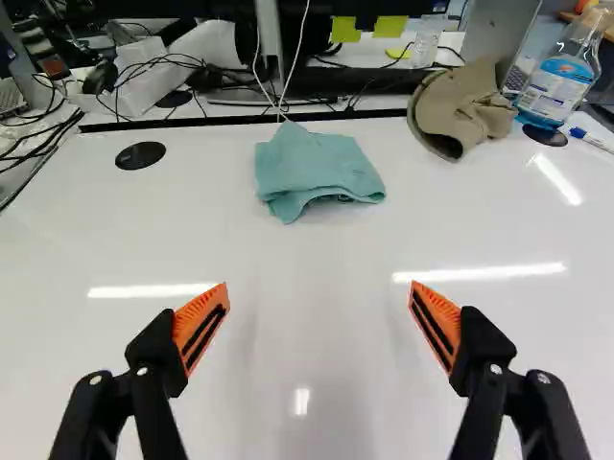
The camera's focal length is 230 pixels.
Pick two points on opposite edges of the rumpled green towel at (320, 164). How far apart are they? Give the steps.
True span ≈ 20.0 cm
Endpoints: (255, 179), (365, 154)
Apparent span = sqrt((365 - 255)^2 + (179 - 154)^2) = 113 px
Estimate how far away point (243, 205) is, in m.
0.356
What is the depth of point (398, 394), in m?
0.214
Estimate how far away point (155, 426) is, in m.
0.084
